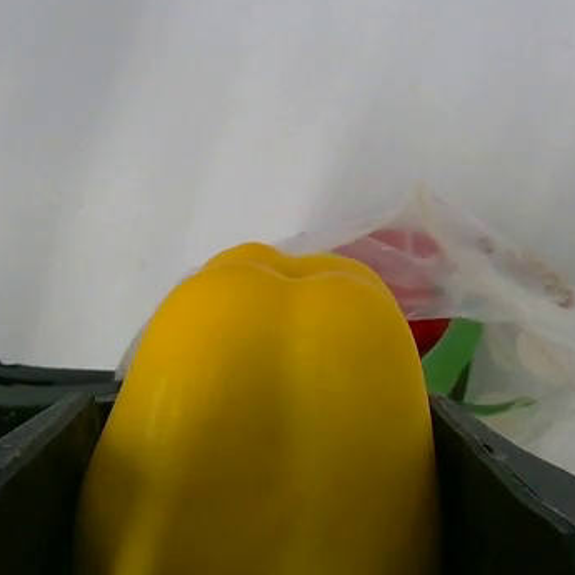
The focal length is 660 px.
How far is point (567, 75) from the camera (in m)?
0.332
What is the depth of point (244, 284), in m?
0.115
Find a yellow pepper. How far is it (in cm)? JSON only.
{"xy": [259, 527], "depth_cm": 10.3}
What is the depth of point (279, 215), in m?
0.410
